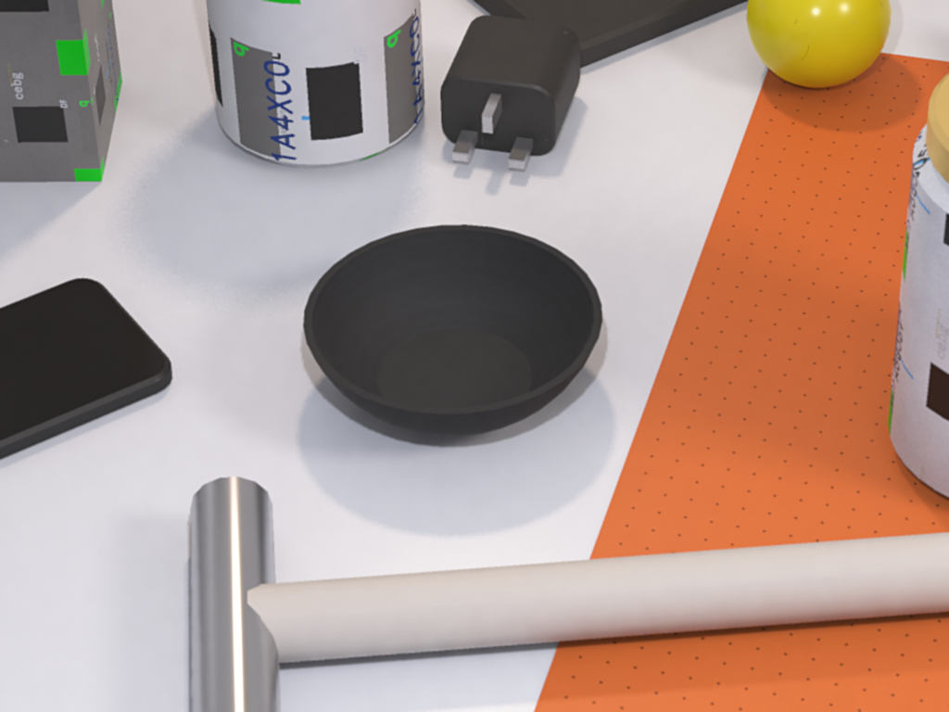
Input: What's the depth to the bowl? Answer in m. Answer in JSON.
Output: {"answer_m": 1.004}
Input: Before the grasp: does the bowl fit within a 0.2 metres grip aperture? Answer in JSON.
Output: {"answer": true}
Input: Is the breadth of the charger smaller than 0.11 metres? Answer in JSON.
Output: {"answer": true}
